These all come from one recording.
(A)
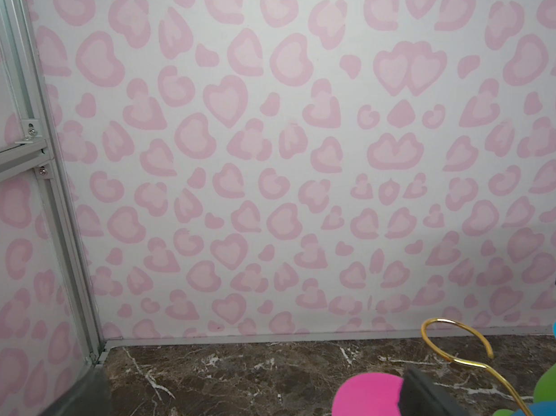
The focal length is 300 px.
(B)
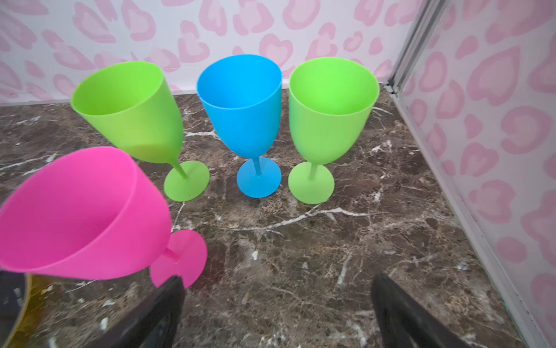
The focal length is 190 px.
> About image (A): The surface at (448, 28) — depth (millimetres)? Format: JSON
{"result_mm": 511}
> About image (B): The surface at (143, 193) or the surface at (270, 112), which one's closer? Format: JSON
{"result": "surface at (143, 193)"}
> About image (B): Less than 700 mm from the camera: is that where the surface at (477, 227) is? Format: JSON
{"result": true}
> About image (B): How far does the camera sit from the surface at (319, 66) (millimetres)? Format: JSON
{"result_mm": 206}
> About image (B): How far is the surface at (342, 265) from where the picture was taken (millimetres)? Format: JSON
{"result_mm": 254}
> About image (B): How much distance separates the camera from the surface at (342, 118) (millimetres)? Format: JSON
{"result_mm": 160}
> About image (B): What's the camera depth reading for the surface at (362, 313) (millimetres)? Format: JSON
{"result_mm": 228}
